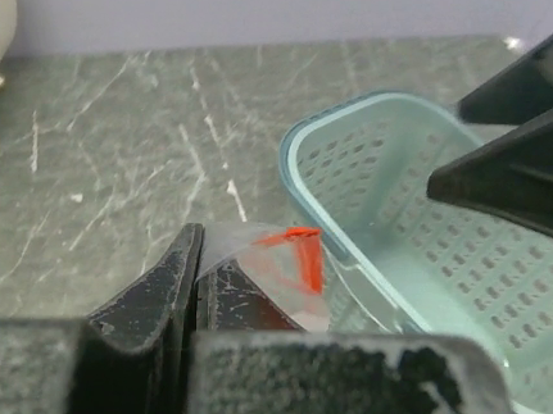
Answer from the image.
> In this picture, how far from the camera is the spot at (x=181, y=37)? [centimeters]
about 73.9 cm
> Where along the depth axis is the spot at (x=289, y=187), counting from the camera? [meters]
about 0.391 m
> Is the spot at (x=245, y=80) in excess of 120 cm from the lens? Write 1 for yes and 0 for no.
0
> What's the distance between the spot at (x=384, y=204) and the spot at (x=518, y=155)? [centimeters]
about 37.5 cm
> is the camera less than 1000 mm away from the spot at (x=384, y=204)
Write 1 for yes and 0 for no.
1
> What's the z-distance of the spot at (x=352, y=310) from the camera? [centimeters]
about 40.5 cm
